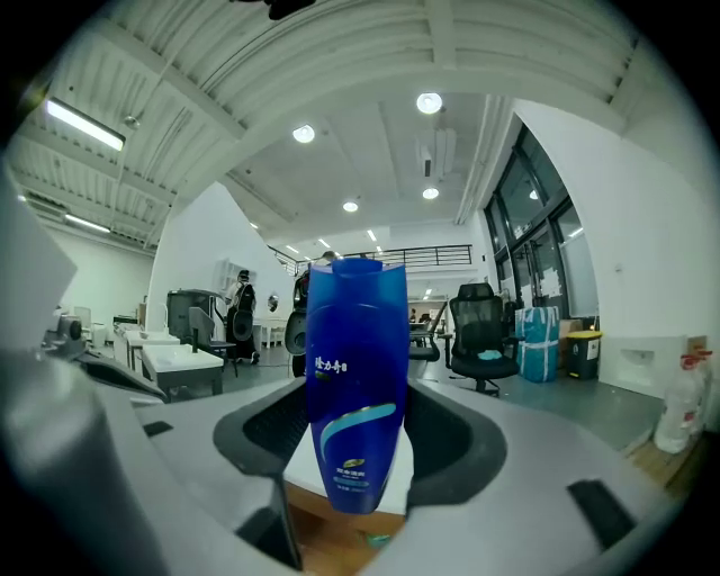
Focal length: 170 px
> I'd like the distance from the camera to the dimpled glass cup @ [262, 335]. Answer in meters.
dimpled glass cup not visible
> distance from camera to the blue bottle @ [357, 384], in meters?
about 0.07 m
